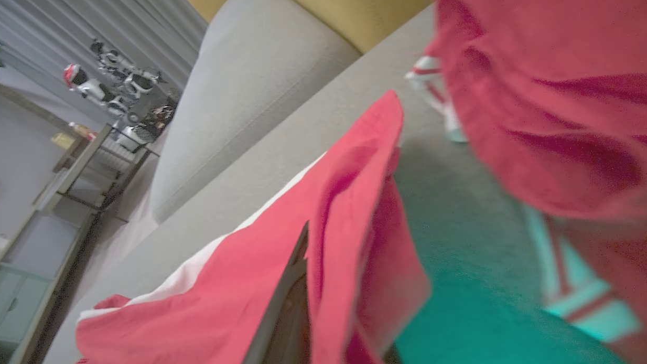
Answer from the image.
Question: Tell me the distance from the camera to the garment seen at <221, 289>.
Answer: 145 mm

Question: Depth comparison between pixel <475, 357> and pixel <256, 250>: which is farther?
Answer: Pixel <256, 250>

Question: Estimate the distance between the camera and pixel <545, 181>.
Answer: 84 mm

Question: Is pixel <180, 24> more in the foreground than pixel <135, 310>?
Answer: Nope

Question: How much extra depth does pixel <232, 204> have over pixel <518, 225>?
Answer: 147 mm

Question: Determine the distance from pixel <475, 357> to pixel <180, 24>.
Answer: 3848 mm

Question: Using depth, how far is pixel <256, 250> from the garment seen at <221, 289>?
Answer: 32 mm

